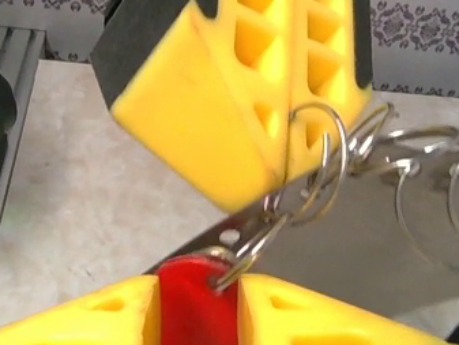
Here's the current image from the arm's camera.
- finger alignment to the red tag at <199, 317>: 0 mm left / 13 mm down
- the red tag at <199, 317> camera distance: 106 mm
